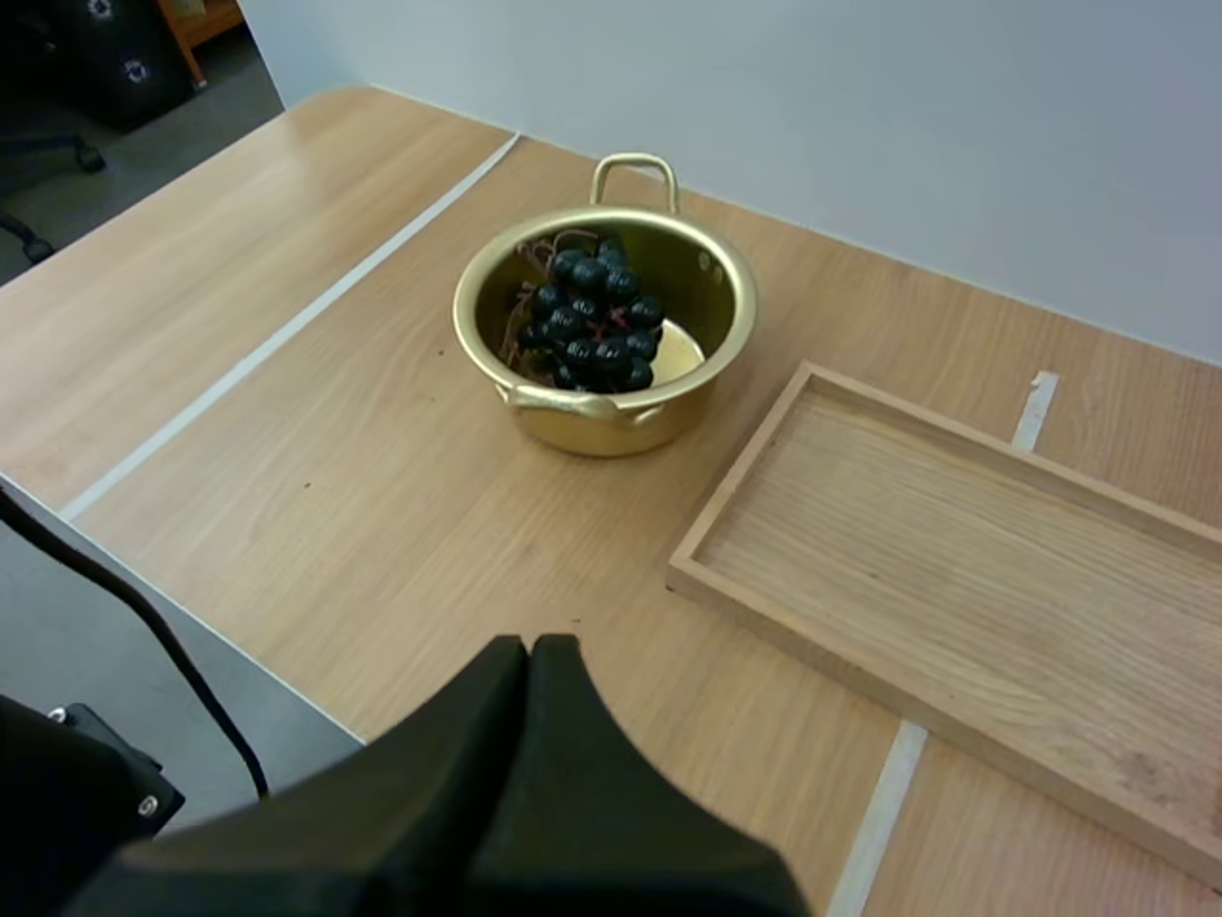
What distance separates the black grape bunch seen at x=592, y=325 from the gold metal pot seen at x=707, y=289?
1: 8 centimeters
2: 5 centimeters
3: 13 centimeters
1
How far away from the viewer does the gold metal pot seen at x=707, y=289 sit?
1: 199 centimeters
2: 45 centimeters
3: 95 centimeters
2
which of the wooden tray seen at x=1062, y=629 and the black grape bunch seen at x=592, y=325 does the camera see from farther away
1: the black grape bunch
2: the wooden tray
1
